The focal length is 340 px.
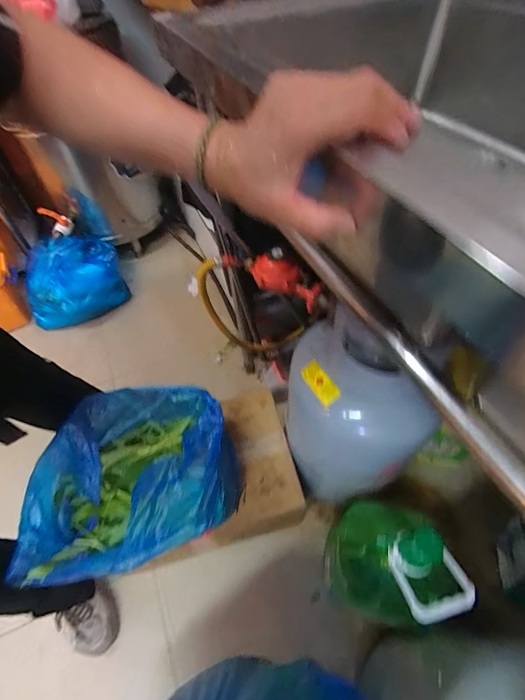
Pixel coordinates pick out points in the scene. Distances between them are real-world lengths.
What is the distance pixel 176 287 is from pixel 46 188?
1.821ft

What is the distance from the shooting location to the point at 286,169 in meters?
0.219

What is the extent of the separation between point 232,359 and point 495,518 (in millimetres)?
825

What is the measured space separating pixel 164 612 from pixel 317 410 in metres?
0.612

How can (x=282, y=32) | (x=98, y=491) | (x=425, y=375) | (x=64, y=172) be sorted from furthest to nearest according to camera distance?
1. (x=64, y=172)
2. (x=98, y=491)
3. (x=282, y=32)
4. (x=425, y=375)

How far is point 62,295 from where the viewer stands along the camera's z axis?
1145mm

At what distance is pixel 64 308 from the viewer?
1.163 meters

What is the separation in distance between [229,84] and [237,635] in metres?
0.970

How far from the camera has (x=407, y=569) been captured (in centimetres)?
52.5

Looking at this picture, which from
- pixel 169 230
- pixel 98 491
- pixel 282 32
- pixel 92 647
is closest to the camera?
pixel 282 32

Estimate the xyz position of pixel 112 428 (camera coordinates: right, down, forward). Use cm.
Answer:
(-28.5, 14.9, 64.6)

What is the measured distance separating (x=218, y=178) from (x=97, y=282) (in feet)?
3.717

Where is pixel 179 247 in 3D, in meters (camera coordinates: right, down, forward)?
(-0.336, -0.414, 1.373)

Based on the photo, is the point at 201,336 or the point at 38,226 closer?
the point at 201,336

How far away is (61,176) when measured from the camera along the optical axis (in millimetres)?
1197

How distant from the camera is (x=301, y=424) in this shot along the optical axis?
0.666m

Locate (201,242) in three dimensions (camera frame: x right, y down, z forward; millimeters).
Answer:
(-257, -456, 1440)

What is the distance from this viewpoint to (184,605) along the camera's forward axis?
79.0 cm

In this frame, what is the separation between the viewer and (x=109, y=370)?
1.264 meters

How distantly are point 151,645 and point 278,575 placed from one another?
0.309 meters

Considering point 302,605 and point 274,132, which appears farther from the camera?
point 302,605

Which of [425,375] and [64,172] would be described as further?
[64,172]

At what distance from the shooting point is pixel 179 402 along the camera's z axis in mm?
665
